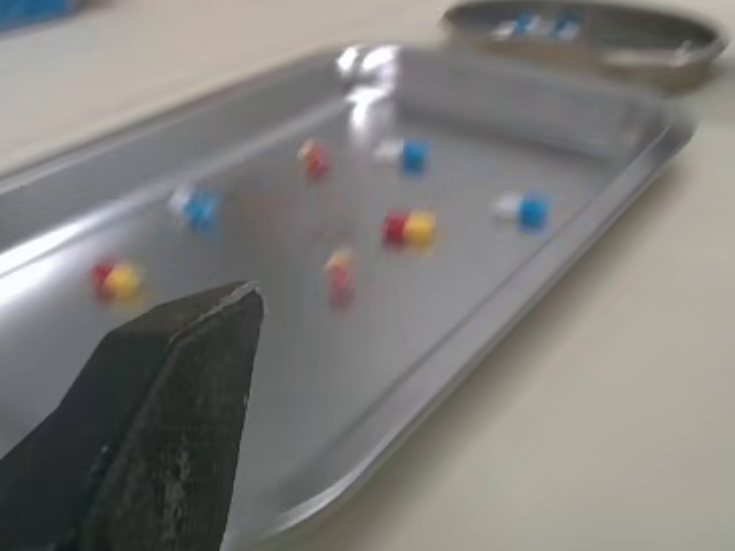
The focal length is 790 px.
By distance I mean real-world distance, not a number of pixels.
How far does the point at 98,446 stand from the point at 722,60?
18.84 inches

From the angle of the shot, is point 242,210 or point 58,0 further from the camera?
point 58,0

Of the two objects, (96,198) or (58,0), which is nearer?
(96,198)

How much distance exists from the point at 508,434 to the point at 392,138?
20.3 centimetres

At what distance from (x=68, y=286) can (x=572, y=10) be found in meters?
0.374

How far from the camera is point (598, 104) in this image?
1.177 ft

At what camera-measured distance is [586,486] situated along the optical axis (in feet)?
0.650

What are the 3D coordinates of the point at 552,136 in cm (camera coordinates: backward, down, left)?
(-37.1, -6.7, -9.0)

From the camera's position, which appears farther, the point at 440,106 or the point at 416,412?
the point at 440,106

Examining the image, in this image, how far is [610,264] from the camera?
28.1 cm

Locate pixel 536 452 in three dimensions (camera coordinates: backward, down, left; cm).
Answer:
(-20.9, 4.7, -4.6)

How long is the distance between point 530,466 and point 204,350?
5.58 inches

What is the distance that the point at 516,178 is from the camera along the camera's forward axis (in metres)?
0.340

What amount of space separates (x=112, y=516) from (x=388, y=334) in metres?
0.193

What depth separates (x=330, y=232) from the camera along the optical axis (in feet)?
1.023

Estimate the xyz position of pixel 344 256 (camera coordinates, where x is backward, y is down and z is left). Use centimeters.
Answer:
(-29.7, -0.7, 0.8)

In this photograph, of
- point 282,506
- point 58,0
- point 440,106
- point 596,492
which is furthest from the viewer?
point 58,0

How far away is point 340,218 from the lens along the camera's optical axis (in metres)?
0.321

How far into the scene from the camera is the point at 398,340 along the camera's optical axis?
251 millimetres

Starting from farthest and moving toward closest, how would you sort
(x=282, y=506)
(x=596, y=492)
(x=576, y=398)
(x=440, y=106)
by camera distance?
(x=440, y=106), (x=576, y=398), (x=596, y=492), (x=282, y=506)

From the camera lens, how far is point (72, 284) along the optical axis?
29.3 centimetres

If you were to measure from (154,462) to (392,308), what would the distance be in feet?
0.648

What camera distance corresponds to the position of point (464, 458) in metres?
0.209
